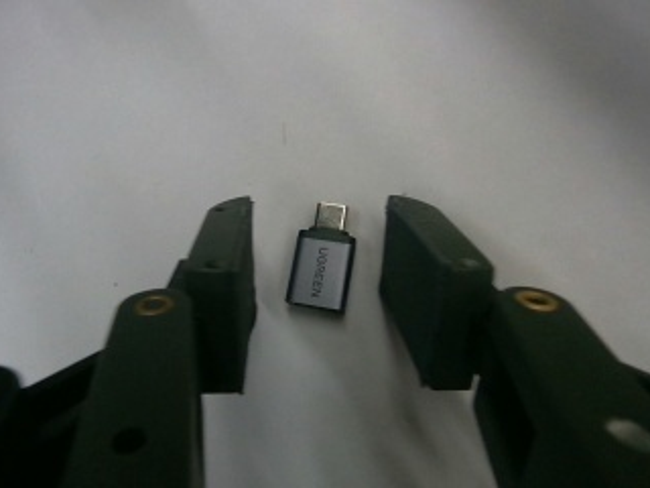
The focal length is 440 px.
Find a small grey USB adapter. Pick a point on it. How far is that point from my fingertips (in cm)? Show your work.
Where the fingertips would meet: pixel (322, 277), depth ≈ 11.2 cm
Small grey USB adapter: pixel (321, 263), depth ≈ 10.5 cm
Ahead = object depth − fingertip depth = 10.5 − 11.2 = -0.7 cm
Right of the fingertips ≈ -0.1 cm
Down from the fingertips ≈ -0.4 cm
Total distance = √(ahead² + right² + down²) = √((-0.7)² + (-0.1)² + (-0.4)²) = 0.8 cm
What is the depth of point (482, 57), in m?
0.118
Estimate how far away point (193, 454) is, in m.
0.049
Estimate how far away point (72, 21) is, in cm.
14.9
